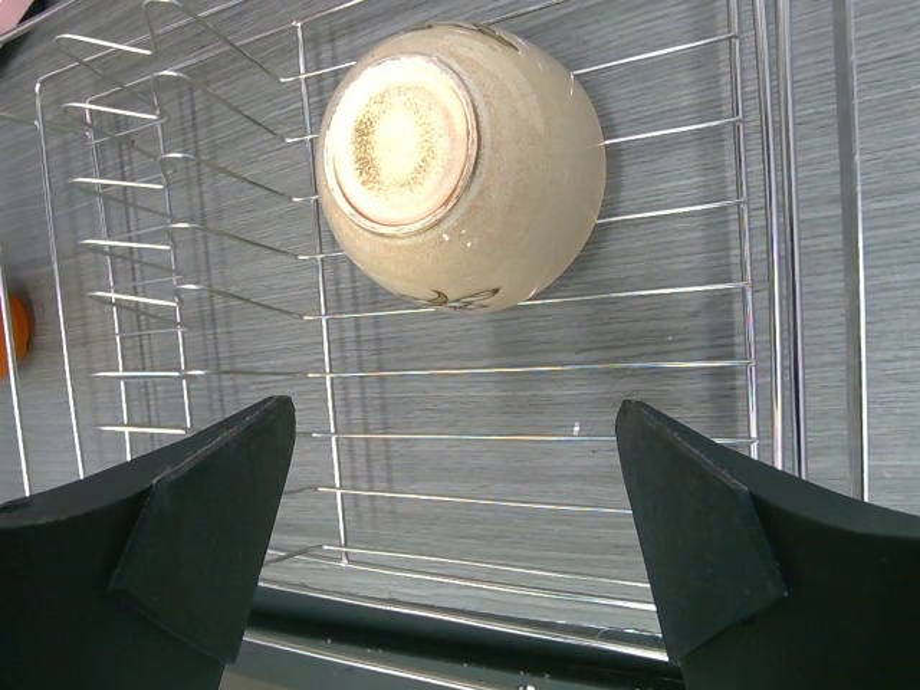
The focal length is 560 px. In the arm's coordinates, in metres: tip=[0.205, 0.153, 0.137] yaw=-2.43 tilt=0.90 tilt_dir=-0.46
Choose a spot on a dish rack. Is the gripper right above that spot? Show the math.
Dish rack: at (454, 482)
Where the gripper would land: (576, 367)
Error right in the picture ~ -0.063 m
Error up in the picture ~ -0.063 m
Picture right, in the arm's axes = (cos(yaw), sin(yaw)) = (cos(-2.43), sin(-2.43)) = (-0.757, -0.653)
Picture up, in the arm's axes = (-sin(yaw), cos(yaw)) = (0.653, -0.757)
Move = error right * picture right + error up * picture up = -0.063 * (-0.757, -0.653) + (-0.063) * (0.653, -0.757) = (0.007, 0.089) m
New position = tip + move = (0.205, 0.153) + (0.007, 0.089) = (0.212, 0.242) m
Length of the move = sqrt(0.007**2 + 0.089**2) = 0.089 m
Lined up (within 0.02 m)? 0.089 >= 0.02, so no
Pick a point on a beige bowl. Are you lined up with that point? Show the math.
Beige bowl: at (462, 176)
Where the gripper would land: (576, 367)
Error right in the picture ~ -0.013 m
Error up in the picture ~ 0.069 m
Picture right, in the arm's axes = (cos(yaw), sin(yaw)) = (cos(-2.43), sin(-2.43)) = (-0.757, -0.653)
Picture up, in the arm's axes = (-sin(yaw), cos(yaw)) = (0.653, -0.757)
Move = error right * picture right + error up * picture up = -0.013 * (-0.757, -0.653) + 0.069 * (0.653, -0.757) = (0.055, -0.044) m
New position = tip + move = (0.205, 0.153) + (0.055, -0.044) = (0.260, 0.109) m
Length of the move = sqrt(0.055**2 + (-0.044)**2) = 0.070 m
Lined up (within 0.02 m)? 0.070 >= 0.02, so no
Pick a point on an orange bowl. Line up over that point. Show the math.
Orange bowl: at (20, 316)
Where the gripper would land: (576, 367)
Error right in the picture ~ -0.427 m
Error up in the picture ~ 0.018 m
Picture right, in the arm's axes = (cos(yaw), sin(yaw)) = (cos(-2.43), sin(-2.43)) = (-0.757, -0.653)
Picture up, in the arm's axes = (-sin(yaw), cos(yaw)) = (0.653, -0.757)
Move = error right * picture right + error up * picture up = -0.427 * (-0.757, -0.653) + 0.018 * (0.653, -0.757) = (0.335, 0.265) m
New position = tip + move = (0.205, 0.153) + (0.335, 0.265) = (0.540, 0.418) m
Length of the move = sqrt(0.335**2 + 0.265**2) = 0.427 m
Already lined up (within 0.02 m)? 0.427 >= 0.02, so no
